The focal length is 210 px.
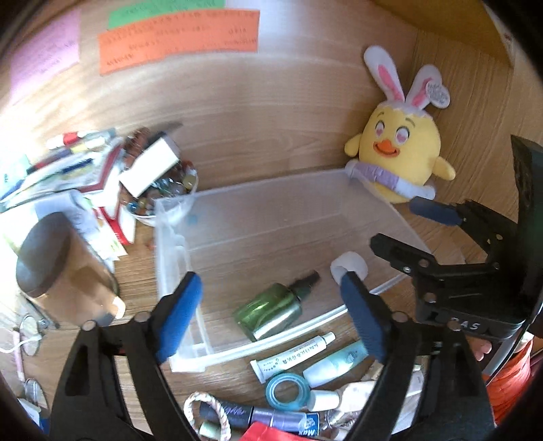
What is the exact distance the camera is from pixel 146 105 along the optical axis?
0.208 m

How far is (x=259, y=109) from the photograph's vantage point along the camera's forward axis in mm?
278

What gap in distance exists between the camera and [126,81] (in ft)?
0.564

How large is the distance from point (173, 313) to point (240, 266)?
16.4 cm

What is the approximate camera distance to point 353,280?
9.9cm

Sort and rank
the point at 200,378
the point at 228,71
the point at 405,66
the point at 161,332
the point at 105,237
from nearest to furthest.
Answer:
the point at 161,332 → the point at 200,378 → the point at 105,237 → the point at 228,71 → the point at 405,66

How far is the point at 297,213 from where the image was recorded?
0.291 metres

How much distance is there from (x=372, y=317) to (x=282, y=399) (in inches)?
5.84

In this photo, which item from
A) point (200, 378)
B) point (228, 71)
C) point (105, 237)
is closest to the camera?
point (200, 378)

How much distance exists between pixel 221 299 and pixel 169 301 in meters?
0.137

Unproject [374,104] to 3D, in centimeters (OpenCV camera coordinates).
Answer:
(20.0, -22.5, 32.6)

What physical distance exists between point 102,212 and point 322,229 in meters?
0.286

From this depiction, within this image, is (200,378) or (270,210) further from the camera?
(270,210)

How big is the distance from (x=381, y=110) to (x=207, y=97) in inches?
10.96

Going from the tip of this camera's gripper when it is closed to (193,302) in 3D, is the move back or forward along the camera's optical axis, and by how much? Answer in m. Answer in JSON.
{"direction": "back", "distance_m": 0.035}

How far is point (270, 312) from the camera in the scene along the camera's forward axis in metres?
0.165

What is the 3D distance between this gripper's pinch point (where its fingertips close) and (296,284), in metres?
0.088

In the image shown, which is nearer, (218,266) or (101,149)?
(101,149)

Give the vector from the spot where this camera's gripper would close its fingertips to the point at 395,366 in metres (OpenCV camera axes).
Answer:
(0.041, 0.013, -0.084)

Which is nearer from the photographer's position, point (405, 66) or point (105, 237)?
point (105, 237)

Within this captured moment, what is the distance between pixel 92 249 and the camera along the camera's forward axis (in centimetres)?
16.9

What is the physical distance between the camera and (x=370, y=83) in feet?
0.956

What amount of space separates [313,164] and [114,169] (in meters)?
0.339

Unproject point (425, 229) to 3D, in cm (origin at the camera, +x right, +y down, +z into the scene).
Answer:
(28.4, 1.8, 30.9)

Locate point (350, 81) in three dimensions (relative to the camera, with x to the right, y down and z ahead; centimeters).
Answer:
(13.5, -23.6, 28.2)

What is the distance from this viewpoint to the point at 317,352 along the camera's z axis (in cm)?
16.9

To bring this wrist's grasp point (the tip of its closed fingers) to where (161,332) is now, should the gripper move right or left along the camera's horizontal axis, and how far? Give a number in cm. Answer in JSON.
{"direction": "left", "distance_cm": 4.3}
